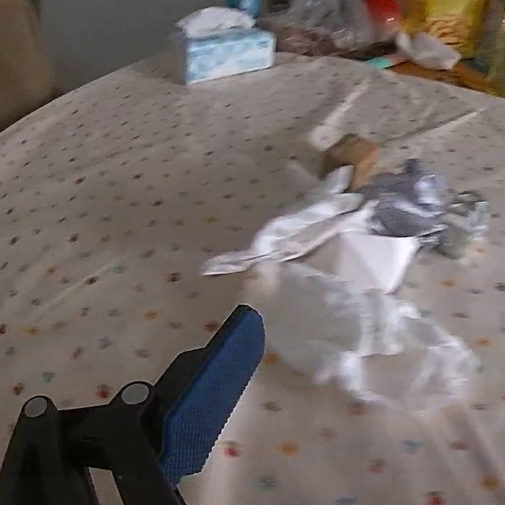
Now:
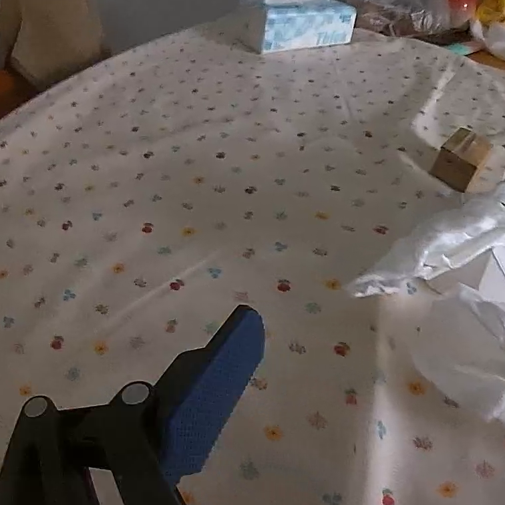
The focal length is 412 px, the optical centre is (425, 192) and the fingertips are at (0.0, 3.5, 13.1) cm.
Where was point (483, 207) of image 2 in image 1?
[317, 195]
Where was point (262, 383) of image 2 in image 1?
[146, 352]
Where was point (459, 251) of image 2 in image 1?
[303, 236]
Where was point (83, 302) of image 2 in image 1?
[22, 298]
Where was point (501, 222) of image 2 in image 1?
[339, 208]
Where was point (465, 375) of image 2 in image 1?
[310, 348]
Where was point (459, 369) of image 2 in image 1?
[308, 343]
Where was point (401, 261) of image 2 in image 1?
[244, 244]
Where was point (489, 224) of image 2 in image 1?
[328, 210]
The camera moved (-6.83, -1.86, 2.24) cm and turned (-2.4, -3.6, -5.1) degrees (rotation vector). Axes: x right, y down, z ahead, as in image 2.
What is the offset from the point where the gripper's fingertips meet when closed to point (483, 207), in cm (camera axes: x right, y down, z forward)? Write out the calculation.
Same point in image 1: (317, 195)
Lens distortion: small
With the camera's turn undone = (317, 195) rotated by (2.4, 3.6, 5.1) degrees = (345, 169)
Shift in x = 345 - 483 = -138 px
Pixels from centre = 345 - 425 = -80 px
Depth = (focal length * move right - pixels from centre * move ahead) / shift = (412 * (-6.83) - (-80) * 2.24) / (-138) = (-2813.96 - (-179.2)) / (-138) = -2634.76 / (-138) = 19.1 cm
Right of the camera = (x - centre x) * depth / focal length = (483 - 425) * 19.1 / 412 = 2.7 cm
Down from the camera = (y - centre y) * depth / focal length = (207 - 192) * 19.1 / 412 = 0.7 cm
Offset = (right, down, depth) - fingertips = (2.7, 0.7, 19.1) - (0.0, 3.5, 13.1) = (2.7, -2.8, 6.0) cm
If I closed now, would that point be between the fingertips? no
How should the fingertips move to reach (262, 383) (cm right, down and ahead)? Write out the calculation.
Same point in image 1: (146, 352)
Lens distortion: too large to triangulate
Estimated depth ≈ 15.1 cm
Right of the camera ≈ -6.9 cm
Down from the camera ≈ 8.1 cm
Offset = (right, down, depth) - fingertips = (-6.9, 8.1, 15.1) - (0.0, 3.5, 13.1) = (-6.9, 4.6, 2.0) cm
If I closed now, would that point be between the fingertips? no
